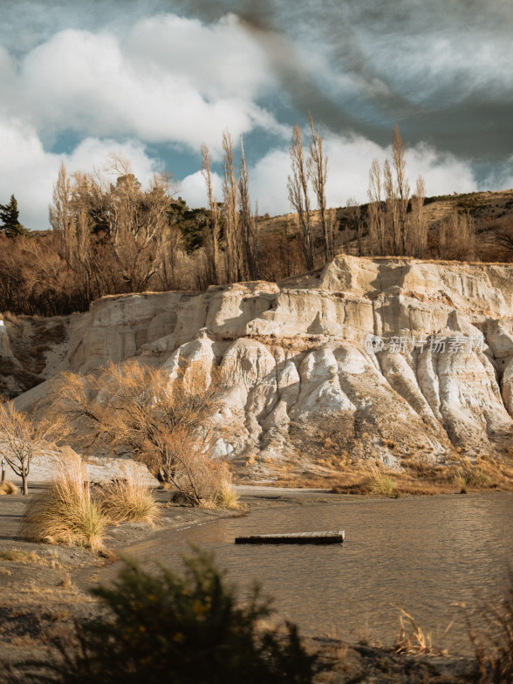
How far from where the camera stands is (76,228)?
53.0 metres

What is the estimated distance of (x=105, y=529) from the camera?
42.6 feet

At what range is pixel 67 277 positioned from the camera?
4916 centimetres

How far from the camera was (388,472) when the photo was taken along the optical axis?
26.1 metres

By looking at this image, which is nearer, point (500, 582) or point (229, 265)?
point (500, 582)

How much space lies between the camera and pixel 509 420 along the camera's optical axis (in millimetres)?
30636

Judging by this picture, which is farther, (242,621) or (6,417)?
(6,417)

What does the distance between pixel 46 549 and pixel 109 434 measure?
12124mm

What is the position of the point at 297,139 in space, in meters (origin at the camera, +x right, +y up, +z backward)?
(2.94, 14.72, -43.02)

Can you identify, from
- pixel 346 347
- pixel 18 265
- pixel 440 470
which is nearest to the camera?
pixel 440 470

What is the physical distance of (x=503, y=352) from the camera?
3451 centimetres

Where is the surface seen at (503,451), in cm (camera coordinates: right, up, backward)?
(1188, -526, -2846)

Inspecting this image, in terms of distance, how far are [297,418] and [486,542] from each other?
18.0 metres

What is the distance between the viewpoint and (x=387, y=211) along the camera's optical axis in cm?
4575

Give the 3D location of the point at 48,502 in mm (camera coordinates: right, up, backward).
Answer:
(-4275, -3289, -12142)

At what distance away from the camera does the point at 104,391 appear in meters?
27.3

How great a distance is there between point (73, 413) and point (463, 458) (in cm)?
1778

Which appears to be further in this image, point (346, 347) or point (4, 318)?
point (4, 318)

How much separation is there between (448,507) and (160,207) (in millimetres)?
39563

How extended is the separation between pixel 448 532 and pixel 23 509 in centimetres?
1102

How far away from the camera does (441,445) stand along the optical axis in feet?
92.8

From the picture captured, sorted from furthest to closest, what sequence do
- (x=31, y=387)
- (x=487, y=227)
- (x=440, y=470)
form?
(x=487, y=227), (x=31, y=387), (x=440, y=470)

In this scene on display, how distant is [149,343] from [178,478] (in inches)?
707
